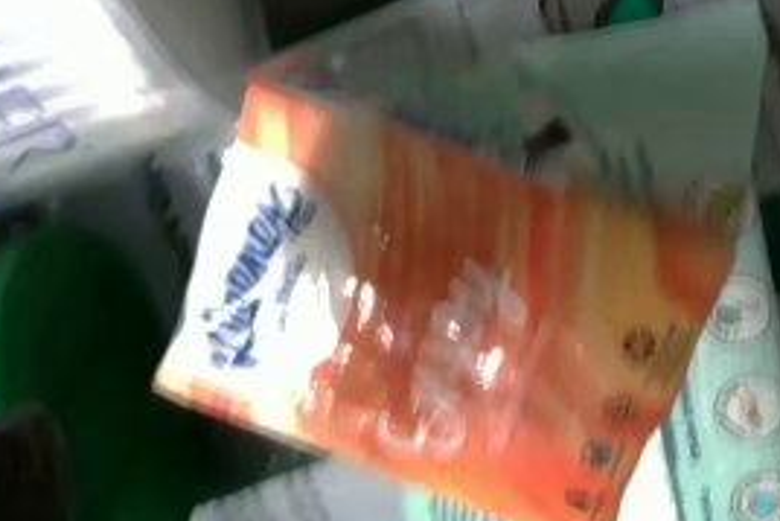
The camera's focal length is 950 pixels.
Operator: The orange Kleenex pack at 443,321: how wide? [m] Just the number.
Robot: 0.049
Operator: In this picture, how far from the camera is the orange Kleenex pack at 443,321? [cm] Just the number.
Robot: 13.3
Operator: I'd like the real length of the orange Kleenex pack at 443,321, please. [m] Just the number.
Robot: 0.071
